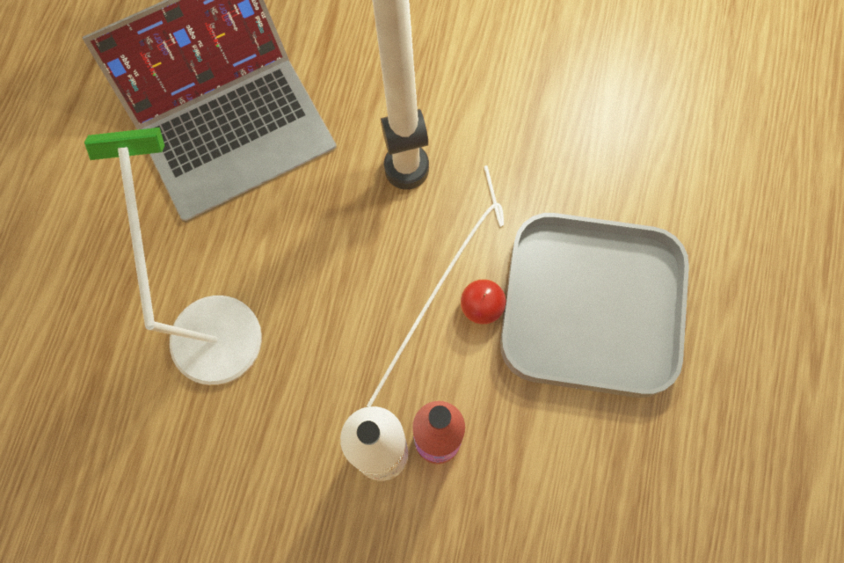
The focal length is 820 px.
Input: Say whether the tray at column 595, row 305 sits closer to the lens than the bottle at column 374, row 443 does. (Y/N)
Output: N
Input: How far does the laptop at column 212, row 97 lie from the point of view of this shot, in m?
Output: 1.53
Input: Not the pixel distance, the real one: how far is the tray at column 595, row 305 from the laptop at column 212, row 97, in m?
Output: 0.80
